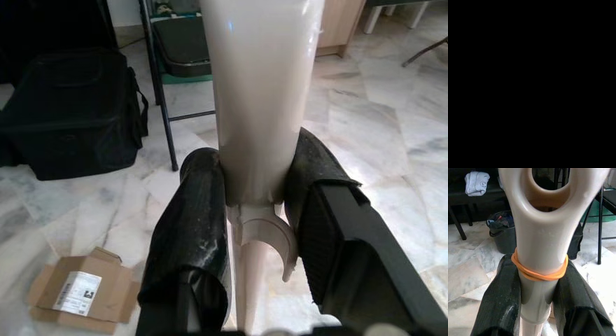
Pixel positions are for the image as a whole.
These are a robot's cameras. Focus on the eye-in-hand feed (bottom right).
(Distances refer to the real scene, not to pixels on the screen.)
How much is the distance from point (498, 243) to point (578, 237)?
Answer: roughly 22.7 inches
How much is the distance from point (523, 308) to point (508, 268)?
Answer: roughly 1.2 inches
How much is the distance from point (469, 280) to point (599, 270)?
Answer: roughly 35.7 inches
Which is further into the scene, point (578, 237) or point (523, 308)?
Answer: I think point (578, 237).
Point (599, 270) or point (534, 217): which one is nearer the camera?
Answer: Point (534, 217) is closest.
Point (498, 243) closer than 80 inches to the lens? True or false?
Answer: True.
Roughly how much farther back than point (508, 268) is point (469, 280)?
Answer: 35.6 inches behind.
